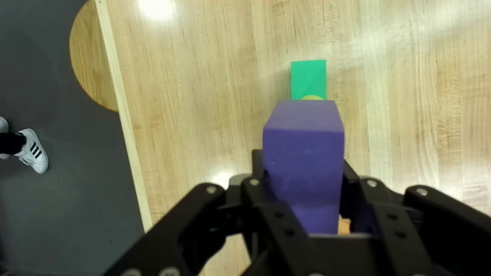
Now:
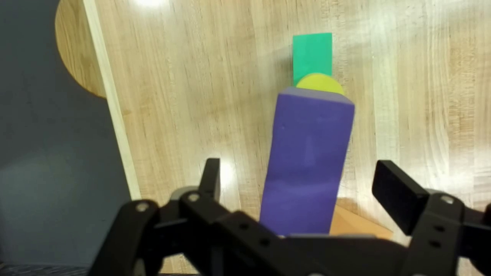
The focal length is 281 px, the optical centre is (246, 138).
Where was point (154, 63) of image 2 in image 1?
[164, 82]
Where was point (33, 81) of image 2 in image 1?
[45, 93]
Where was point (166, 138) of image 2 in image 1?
[173, 152]
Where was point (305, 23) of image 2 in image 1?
[303, 48]
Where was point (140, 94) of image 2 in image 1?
[151, 111]
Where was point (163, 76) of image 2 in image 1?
[172, 94]
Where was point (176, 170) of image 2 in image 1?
[182, 181]
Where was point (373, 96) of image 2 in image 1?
[366, 115]
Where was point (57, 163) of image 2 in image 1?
[64, 172]
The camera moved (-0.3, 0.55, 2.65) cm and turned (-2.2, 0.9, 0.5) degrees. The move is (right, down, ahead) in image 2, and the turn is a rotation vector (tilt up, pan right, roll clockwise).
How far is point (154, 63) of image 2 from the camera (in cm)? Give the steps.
In image 1: (164, 82)
Lens distortion: small
With the camera's turn undone = (164, 82) rotated by (2.2, -0.9, -0.5) degrees = (158, 71)
Disparity in y = 71 - 63 = 8 px, too small to triangulate
Estimated depth ≈ 38.9 cm
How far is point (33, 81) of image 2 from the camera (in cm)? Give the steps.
In image 1: (45, 93)
Lens distortion: small
With the camera's turn undone = (45, 93) rotated by (2.2, -0.9, -0.5) degrees = (36, 83)
Disparity in x = 36 - 33 = 3 px, too small to triangulate
Estimated depth ≈ 167.5 cm
